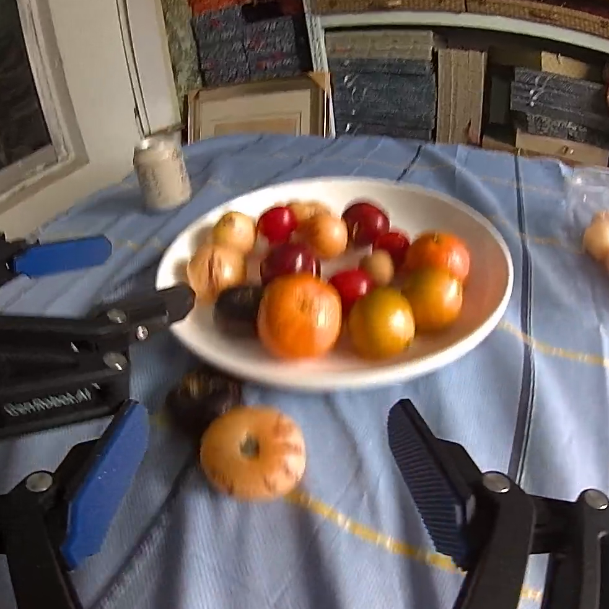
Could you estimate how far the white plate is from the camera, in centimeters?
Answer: Approx. 31.7 cm
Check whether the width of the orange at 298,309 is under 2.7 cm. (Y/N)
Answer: N
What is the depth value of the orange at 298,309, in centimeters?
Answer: Approx. 19.6 cm
